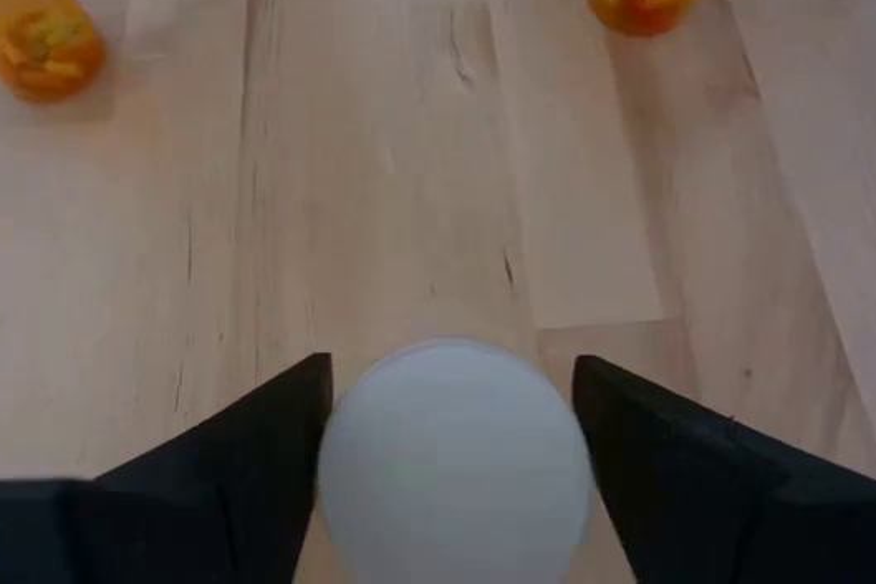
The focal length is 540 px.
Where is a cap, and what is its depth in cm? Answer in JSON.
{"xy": [457, 460], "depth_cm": 8.7}
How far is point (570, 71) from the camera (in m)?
0.194
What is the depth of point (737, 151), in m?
0.183
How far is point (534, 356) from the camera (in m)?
0.160
